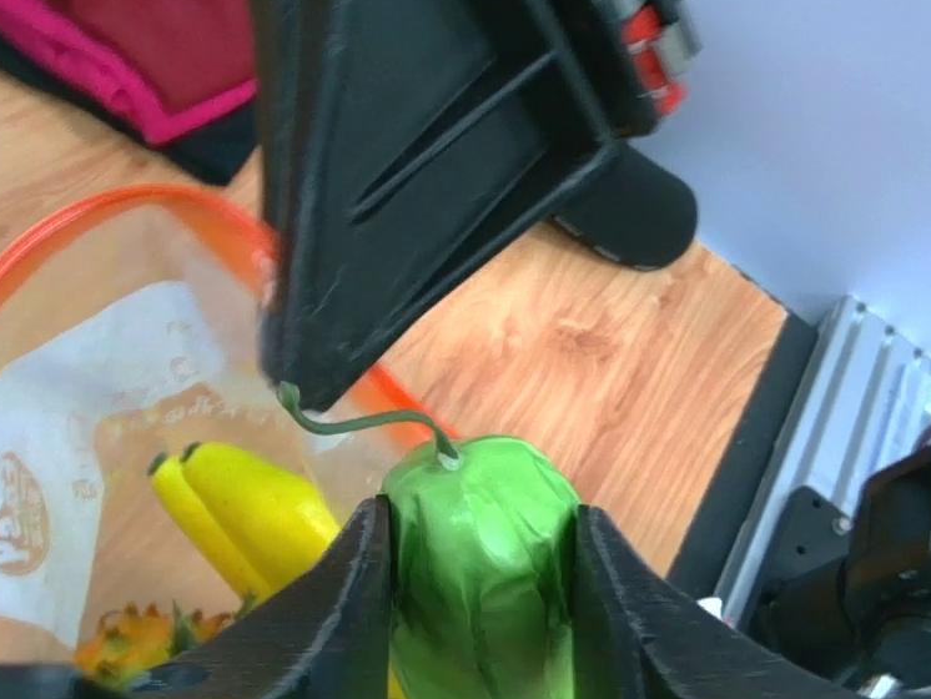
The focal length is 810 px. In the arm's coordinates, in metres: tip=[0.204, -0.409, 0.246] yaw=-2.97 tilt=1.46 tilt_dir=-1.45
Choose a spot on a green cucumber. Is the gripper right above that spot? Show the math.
Green cucumber: at (493, 608)
Spot straight below the gripper: (488, 531)
Error right in the picture: about -0.003 m
Error up in the picture: about -0.019 m
Picture right, in the arm's axes = (cos(yaw), sin(yaw)) = (cos(-2.97), sin(-2.97)) = (-0.985, -0.171)
Picture up, in the arm's axes = (-sin(yaw), cos(yaw)) = (0.171, -0.985)
Move = error right * picture right + error up * picture up = -0.003 * (-0.985, -0.171) + (-0.019) * (0.171, -0.985) = (0.000, 0.019) m
Goal = tip + move = (0.204, -0.409) + (0.000, 0.019) = (0.204, -0.390) m
Distance to move = sqrt(0.000^2 + 0.019^2) = 0.019 m
Lined up (within 0.02 m)? 0.019 < 0.02, so yes
